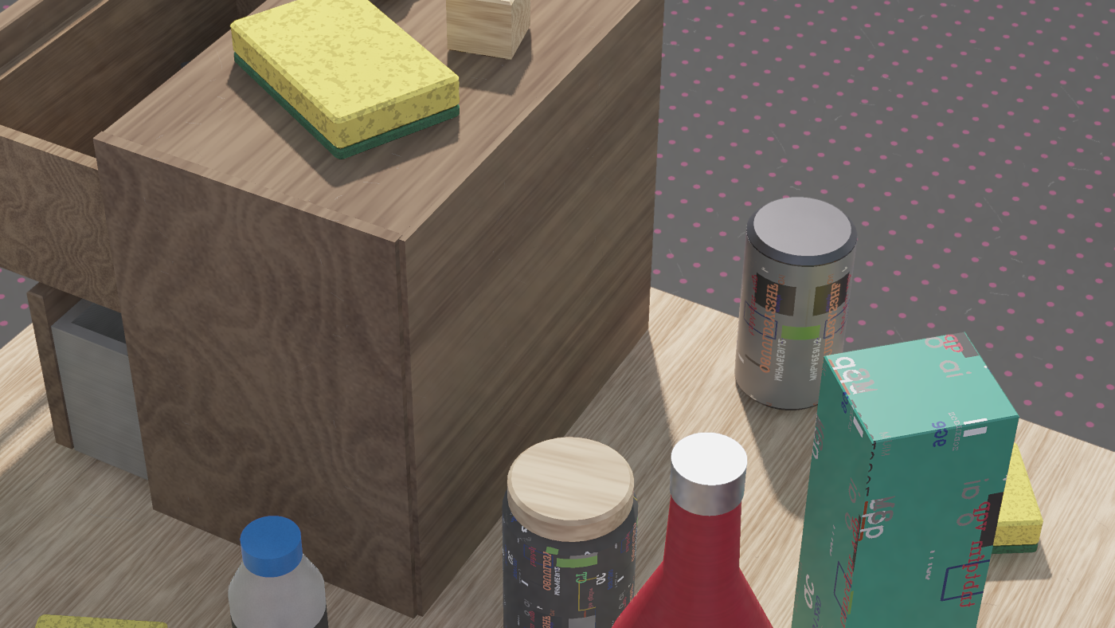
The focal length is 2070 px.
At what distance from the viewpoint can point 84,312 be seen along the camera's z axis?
47.05 inches

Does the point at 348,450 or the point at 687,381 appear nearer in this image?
the point at 348,450

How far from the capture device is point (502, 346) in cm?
113.6

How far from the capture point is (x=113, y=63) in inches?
48.70

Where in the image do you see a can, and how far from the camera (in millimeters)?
(792, 300), 1228 millimeters

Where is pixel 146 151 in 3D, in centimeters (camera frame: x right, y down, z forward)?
(-20.6, -8.2, 104.1)

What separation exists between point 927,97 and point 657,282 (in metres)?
0.583

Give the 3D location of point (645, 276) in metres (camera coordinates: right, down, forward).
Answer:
(0.056, -0.023, 1.312)

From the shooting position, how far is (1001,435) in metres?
0.985

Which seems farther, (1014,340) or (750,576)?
(1014,340)

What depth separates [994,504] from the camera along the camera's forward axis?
1.016 m

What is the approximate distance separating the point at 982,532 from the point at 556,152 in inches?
11.90

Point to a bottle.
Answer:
(275, 579)

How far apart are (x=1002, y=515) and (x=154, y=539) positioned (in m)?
0.488

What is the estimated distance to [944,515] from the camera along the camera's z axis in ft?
3.317

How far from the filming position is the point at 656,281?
261.3cm

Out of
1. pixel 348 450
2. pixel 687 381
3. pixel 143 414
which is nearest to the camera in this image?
pixel 348 450

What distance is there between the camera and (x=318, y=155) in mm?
1040

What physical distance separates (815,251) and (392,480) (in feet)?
0.972
